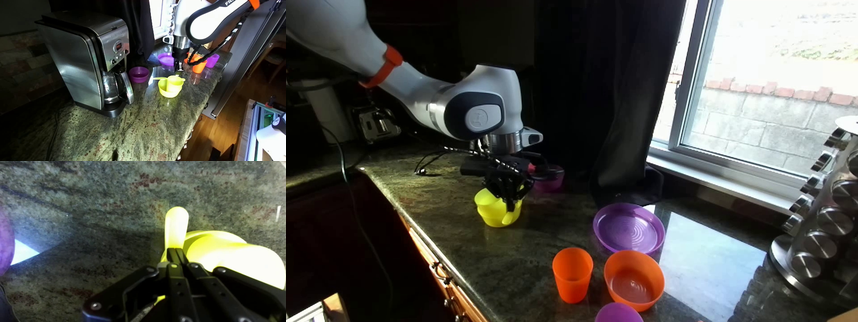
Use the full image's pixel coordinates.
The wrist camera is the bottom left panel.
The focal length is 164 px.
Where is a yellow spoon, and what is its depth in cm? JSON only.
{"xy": [177, 225], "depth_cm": 16.2}
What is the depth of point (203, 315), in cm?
8.2
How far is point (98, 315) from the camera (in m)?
0.08
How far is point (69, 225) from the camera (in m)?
0.21
